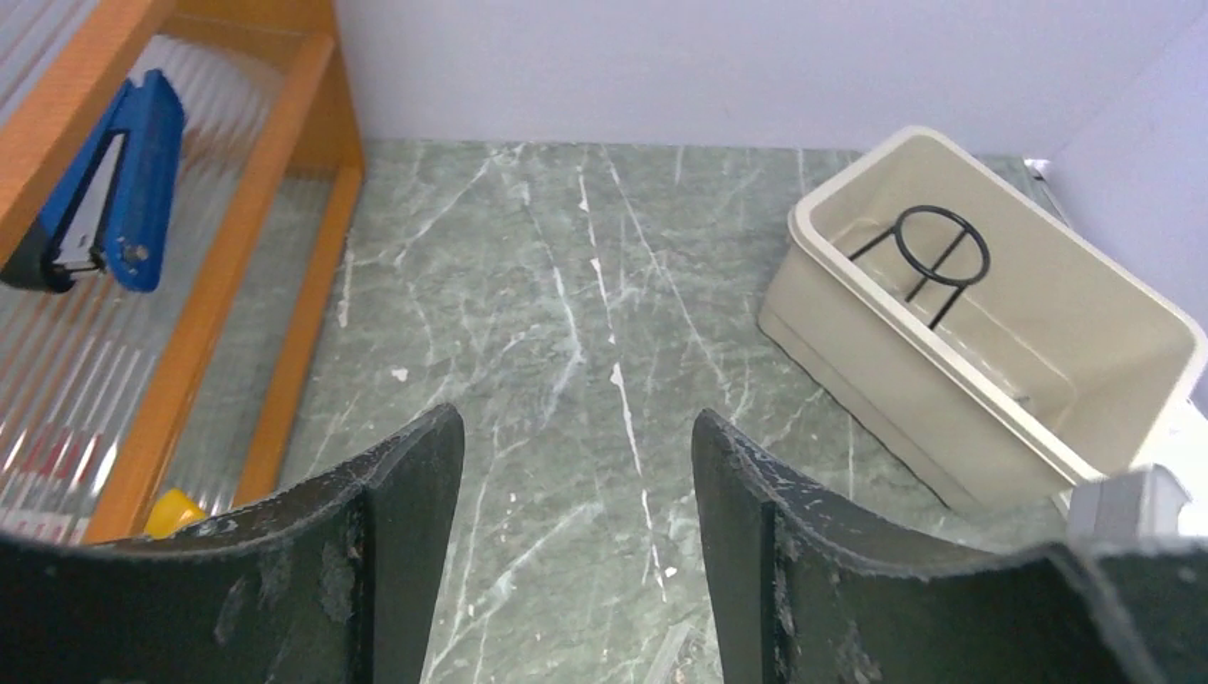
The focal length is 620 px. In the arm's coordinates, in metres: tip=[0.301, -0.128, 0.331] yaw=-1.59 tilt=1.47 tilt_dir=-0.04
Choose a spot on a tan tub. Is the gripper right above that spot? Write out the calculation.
Tan tub: pixel (979, 406)
Going straight down, the gripper lands at: (503, 625)
Error right in the image ≈ 0.305 m
Error up in the image ≈ 0.128 m
Image right, in the arm's axes = (cos(yaw), sin(yaw)) = (cos(-1.59), sin(-1.59)) = (-0.019, -1.000)
Image up, in the arm's axes = (-sin(yaw), cos(yaw)) = (1.000, -0.019)
Move = error right × image right + error up × image up = 0.305 × (-0.019, -1.000) + 0.128 × (1.000, -0.019) = (0.122, -0.307) m
New position = tip + move = (0.301, -0.128) + (0.122, -0.307) = (0.423, -0.435) m
Distance to move = √(0.122² + (-0.307)²) = 0.330 m
Lined up (within 0.02 m)? 0.330 ≥ 0.02, so no
